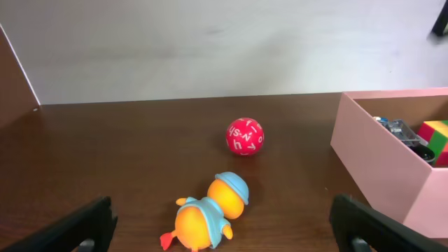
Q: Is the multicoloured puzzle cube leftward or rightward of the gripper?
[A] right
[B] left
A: [A] right
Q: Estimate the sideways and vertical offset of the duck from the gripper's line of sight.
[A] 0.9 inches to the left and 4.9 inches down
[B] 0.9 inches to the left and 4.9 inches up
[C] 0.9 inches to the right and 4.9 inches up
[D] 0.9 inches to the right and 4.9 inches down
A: [A] 0.9 inches to the left and 4.9 inches down
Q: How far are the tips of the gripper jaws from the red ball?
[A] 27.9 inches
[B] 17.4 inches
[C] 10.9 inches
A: [C] 10.9 inches
